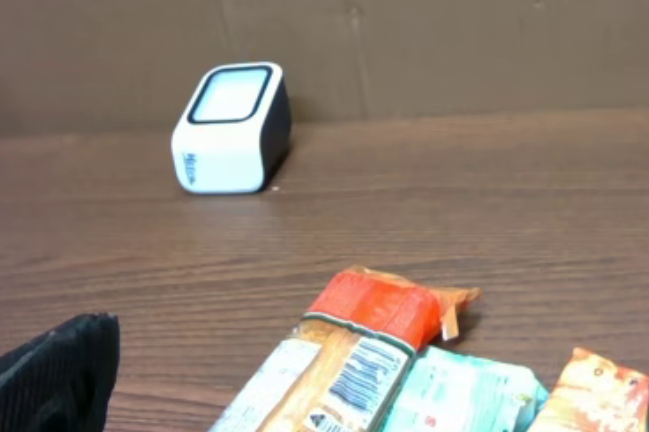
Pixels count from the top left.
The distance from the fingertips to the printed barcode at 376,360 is 21.1 cm.
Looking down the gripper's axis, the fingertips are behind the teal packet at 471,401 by 12.3 cm.
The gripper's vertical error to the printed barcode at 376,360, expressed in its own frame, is 15.3 cm down.
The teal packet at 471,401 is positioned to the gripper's right.
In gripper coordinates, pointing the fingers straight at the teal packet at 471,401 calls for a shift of 3.6 cm right and 15.6 cm down.
